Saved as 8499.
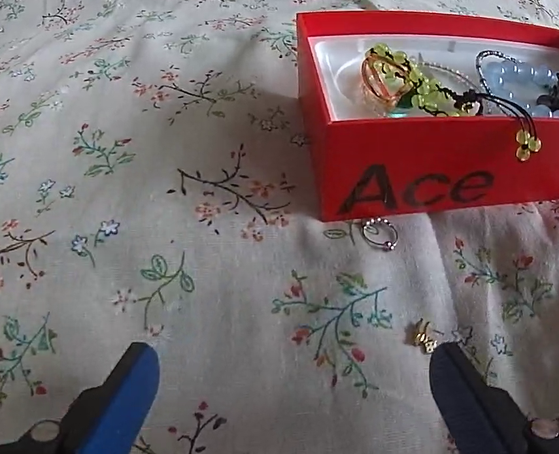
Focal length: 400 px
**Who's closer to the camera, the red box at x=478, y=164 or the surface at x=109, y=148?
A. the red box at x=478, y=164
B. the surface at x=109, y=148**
A.

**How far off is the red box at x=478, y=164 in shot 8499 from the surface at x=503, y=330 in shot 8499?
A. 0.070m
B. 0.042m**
A.

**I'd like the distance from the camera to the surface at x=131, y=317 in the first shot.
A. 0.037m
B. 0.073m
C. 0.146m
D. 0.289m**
C.

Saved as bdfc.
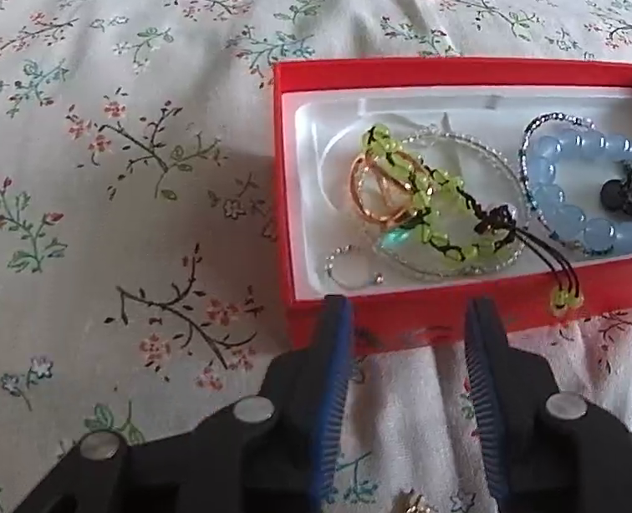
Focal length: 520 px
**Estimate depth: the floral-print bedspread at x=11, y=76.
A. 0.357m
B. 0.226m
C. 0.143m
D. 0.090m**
B.

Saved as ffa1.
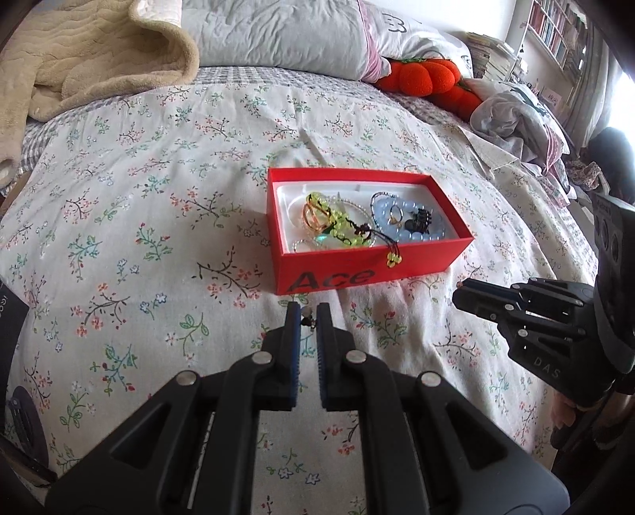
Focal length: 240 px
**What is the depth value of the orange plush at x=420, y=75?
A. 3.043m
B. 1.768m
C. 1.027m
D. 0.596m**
D.

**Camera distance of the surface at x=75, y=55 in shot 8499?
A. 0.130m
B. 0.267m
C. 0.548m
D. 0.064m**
B.

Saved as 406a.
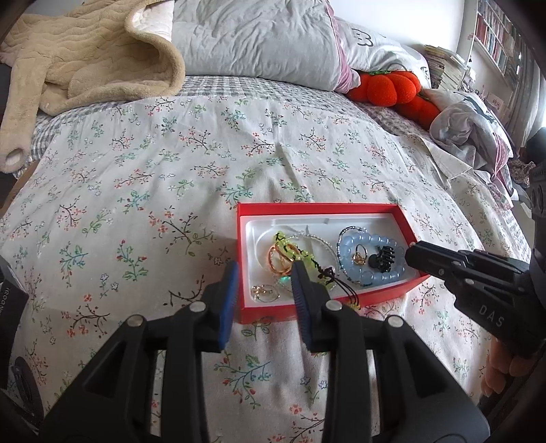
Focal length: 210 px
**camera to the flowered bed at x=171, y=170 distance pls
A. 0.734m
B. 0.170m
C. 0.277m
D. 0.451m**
C.

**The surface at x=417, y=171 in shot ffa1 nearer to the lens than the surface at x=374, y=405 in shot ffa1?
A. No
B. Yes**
A.

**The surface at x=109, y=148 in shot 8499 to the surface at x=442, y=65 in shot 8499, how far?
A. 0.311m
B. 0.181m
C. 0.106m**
B.

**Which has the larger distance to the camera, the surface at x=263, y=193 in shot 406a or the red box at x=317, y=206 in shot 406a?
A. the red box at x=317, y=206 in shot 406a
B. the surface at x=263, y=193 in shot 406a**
B.

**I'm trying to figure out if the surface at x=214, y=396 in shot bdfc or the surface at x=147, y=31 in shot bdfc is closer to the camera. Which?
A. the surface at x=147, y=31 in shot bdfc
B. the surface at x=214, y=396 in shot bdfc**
B.

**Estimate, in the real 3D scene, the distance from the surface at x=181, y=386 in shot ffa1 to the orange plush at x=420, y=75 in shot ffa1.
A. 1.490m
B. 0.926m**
B.

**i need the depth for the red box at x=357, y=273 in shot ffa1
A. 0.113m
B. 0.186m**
B.

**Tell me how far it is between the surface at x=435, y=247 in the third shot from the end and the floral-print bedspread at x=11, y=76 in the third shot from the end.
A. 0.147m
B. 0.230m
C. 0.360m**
B.

